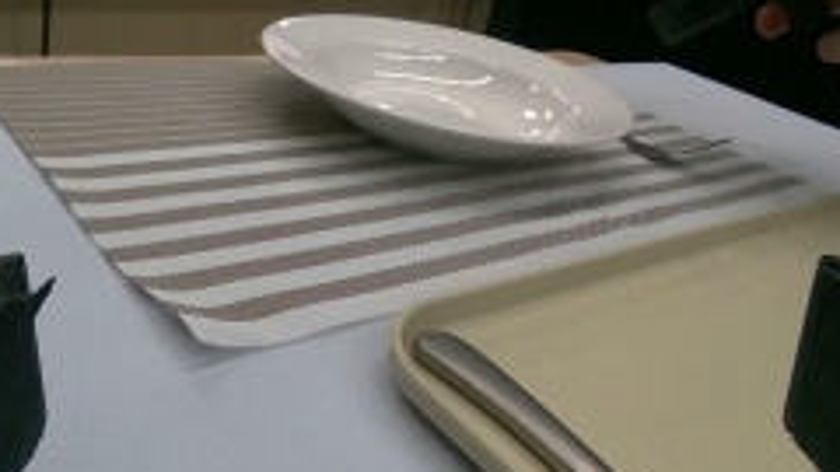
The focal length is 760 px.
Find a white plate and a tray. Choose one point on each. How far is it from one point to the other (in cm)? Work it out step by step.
White plate: at (460, 96), depth ≈ 49.0 cm
Tray: at (645, 337), depth ≈ 28.1 cm
Offset in the image plane ≈ 14.1 cm
Depth offset = 49.0 − 28.1 = 20.9 cm
Distance = √(offset in the image plane² + depth offset²) = √(14.1² + 20.9²) = 25.2 cm
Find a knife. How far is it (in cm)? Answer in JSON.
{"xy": [449, 354], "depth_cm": 23.8}
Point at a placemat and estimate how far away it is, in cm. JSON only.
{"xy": [278, 225], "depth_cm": 31.1}
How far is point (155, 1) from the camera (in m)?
1.610
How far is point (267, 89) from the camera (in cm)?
46.2
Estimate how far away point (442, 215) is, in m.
0.349
